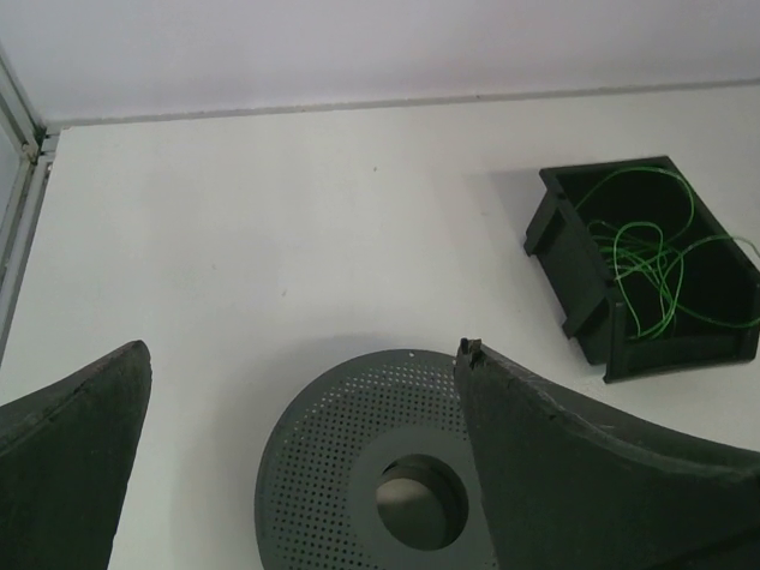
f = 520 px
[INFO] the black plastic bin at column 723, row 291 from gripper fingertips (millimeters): 417
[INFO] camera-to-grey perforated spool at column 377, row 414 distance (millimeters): 355
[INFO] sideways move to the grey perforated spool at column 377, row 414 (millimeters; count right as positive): 50
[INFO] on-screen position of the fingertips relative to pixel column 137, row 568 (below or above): above
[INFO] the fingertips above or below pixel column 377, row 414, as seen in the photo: above
